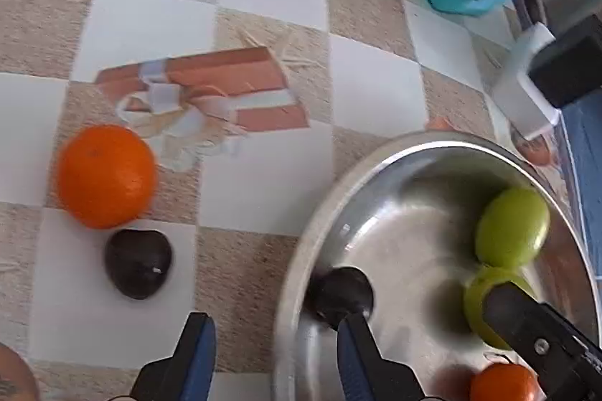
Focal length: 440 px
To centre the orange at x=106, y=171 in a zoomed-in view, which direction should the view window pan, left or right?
left
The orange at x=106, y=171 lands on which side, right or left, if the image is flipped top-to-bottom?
left
